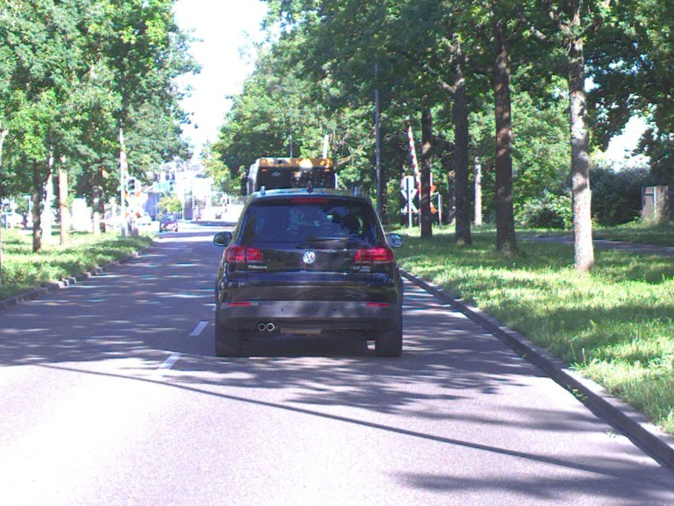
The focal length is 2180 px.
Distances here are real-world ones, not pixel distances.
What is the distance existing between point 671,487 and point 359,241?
28.2 feet

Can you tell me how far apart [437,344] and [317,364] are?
3330 mm

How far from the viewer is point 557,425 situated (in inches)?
596

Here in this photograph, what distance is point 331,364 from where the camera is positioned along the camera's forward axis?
20.8 meters

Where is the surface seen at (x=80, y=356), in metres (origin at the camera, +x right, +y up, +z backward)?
(-2.62, -1.05, -22.44)

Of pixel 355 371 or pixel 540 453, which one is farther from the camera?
pixel 355 371

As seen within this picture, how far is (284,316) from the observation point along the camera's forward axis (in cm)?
2022

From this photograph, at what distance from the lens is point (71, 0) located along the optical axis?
4249 cm

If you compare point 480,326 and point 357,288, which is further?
point 480,326

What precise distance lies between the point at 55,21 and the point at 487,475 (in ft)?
103

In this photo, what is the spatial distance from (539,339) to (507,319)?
136 inches

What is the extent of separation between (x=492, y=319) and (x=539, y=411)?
12108mm

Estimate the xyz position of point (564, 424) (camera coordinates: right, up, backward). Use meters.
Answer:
(1.59, -1.19, -15.32)

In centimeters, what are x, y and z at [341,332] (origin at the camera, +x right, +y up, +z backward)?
(4, -73, -2043)

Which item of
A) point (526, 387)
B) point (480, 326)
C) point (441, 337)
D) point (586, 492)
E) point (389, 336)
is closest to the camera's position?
point (586, 492)

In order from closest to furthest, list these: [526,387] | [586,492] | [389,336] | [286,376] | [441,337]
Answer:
[586,492]
[526,387]
[286,376]
[389,336]
[441,337]

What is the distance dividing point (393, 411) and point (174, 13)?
129 feet

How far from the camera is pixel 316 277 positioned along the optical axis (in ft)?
66.5

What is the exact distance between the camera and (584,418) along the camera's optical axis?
15.7m

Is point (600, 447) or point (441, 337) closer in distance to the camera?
point (600, 447)

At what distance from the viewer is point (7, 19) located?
41.6 m

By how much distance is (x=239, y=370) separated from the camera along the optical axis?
19984 millimetres

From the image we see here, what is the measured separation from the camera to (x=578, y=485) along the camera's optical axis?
12021 millimetres
